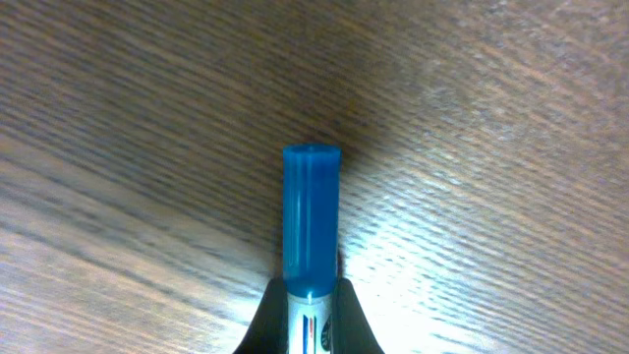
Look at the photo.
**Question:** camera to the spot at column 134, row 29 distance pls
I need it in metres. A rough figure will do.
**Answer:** 0.08 metres.

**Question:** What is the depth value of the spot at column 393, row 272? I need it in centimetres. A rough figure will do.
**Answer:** 10 centimetres.

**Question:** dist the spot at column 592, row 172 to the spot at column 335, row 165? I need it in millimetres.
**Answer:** 76 millimetres.

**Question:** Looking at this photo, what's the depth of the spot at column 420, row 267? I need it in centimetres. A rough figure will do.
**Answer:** 10 centimetres.

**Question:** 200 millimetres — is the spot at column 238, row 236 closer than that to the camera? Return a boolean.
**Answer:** True

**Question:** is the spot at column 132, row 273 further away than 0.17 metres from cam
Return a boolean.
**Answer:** False

